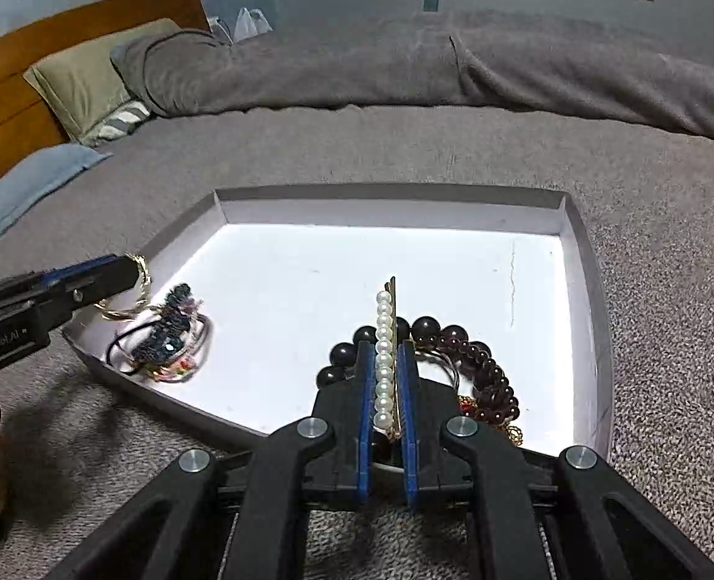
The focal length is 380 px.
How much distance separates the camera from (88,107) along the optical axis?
87.2 centimetres

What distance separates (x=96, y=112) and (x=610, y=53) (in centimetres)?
133.3

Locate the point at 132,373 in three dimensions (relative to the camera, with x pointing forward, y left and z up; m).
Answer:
(0.198, 0.137, -0.053)

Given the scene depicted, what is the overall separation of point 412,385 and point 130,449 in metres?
0.160

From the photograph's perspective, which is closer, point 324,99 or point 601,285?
point 601,285

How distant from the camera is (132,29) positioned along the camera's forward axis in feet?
3.415

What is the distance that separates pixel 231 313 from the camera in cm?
23.6

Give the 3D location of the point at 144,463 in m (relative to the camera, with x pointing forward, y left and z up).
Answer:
(0.154, 0.107, -0.088)

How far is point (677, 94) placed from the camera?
1.121 feet

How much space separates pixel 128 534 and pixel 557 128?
0.526m

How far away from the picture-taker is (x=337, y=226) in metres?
0.292

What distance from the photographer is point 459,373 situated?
172mm

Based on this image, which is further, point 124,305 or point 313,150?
point 313,150

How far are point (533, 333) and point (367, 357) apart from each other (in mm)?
109

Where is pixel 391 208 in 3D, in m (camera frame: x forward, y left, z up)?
(0.267, -0.025, 0.058)

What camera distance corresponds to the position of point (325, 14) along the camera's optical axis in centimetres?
186.0

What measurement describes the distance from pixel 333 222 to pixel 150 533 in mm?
259

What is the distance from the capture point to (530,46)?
0.454 meters

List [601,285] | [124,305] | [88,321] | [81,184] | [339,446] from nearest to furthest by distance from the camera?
[339,446] → [601,285] → [88,321] → [124,305] → [81,184]

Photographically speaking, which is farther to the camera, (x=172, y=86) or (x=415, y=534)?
(x=172, y=86)

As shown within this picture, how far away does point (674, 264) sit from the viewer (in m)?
0.187

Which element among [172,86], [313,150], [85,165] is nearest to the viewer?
[313,150]

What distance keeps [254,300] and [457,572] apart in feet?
0.640
